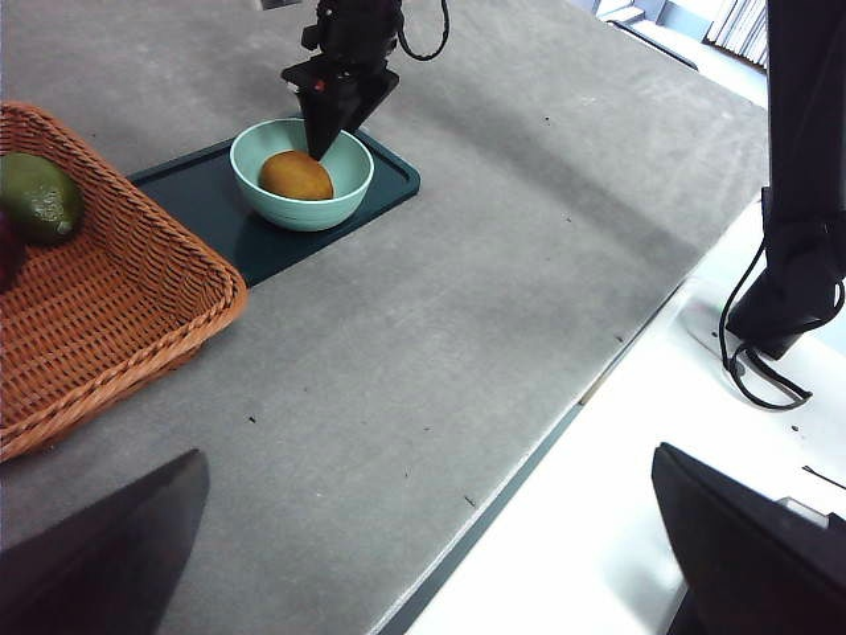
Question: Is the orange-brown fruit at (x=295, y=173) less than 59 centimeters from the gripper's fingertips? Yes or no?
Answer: Yes.

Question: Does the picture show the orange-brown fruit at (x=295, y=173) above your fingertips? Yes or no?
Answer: Yes.

